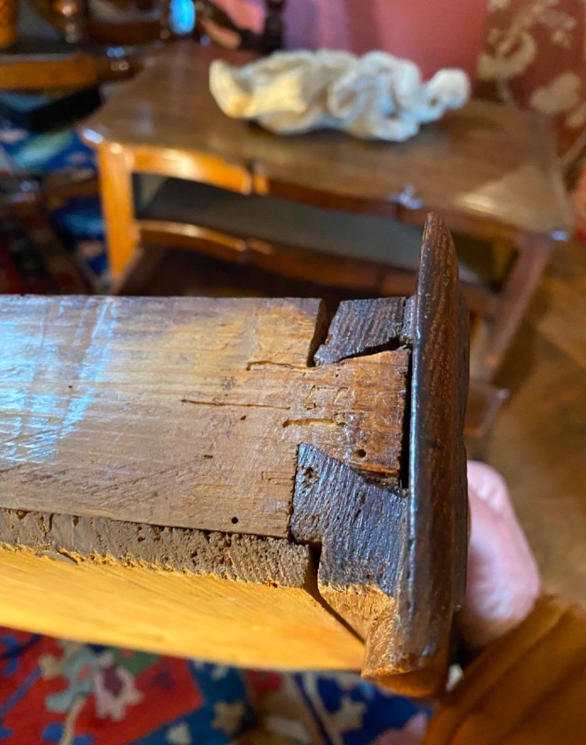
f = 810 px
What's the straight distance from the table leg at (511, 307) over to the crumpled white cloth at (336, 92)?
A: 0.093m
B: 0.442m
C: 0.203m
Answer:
B
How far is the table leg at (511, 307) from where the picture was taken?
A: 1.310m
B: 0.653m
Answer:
A
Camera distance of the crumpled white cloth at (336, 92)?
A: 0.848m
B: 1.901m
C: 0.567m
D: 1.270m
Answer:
D
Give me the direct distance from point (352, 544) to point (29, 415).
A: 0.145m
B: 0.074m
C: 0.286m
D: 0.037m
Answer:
C
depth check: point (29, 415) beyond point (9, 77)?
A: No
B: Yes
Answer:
A
